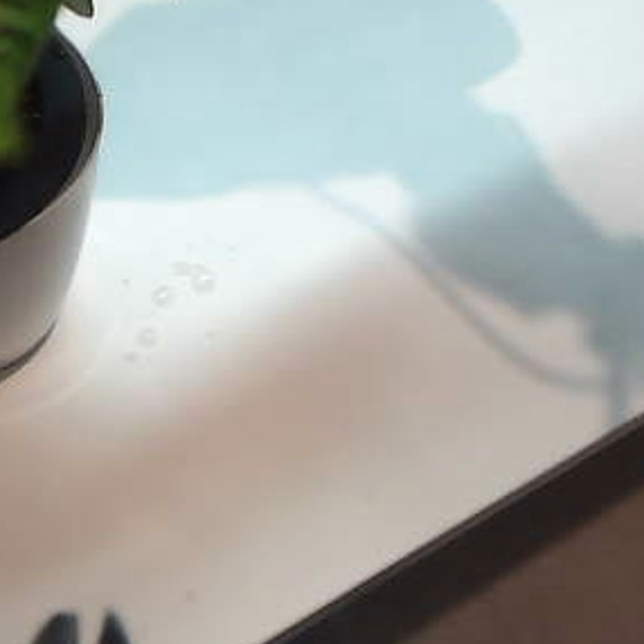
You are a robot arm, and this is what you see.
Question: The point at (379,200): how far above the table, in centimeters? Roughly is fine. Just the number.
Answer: 0

